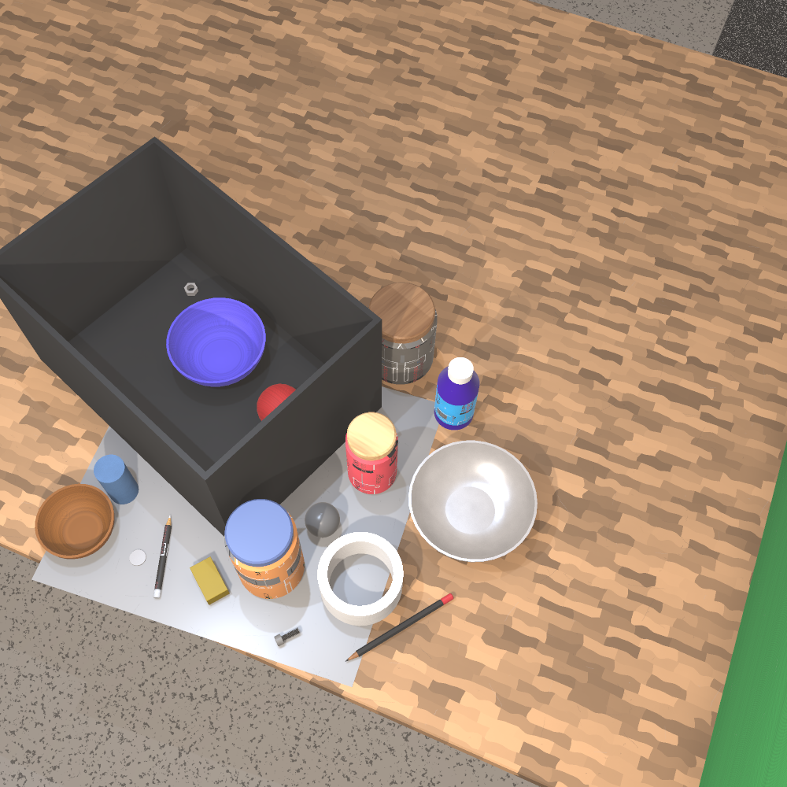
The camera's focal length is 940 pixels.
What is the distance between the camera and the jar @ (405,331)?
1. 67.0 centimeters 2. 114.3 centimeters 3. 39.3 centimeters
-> 2
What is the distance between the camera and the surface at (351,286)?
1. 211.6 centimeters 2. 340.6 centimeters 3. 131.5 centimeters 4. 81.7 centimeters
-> 3
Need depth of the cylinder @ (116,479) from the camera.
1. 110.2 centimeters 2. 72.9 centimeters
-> 1
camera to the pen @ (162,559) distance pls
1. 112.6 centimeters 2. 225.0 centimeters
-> 1
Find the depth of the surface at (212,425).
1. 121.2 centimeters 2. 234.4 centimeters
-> 1
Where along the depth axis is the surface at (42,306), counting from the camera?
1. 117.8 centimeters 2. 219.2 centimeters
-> 1
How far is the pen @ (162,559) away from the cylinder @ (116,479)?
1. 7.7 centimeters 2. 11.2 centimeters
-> 2
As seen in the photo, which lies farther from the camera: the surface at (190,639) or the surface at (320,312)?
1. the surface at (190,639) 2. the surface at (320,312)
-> 1
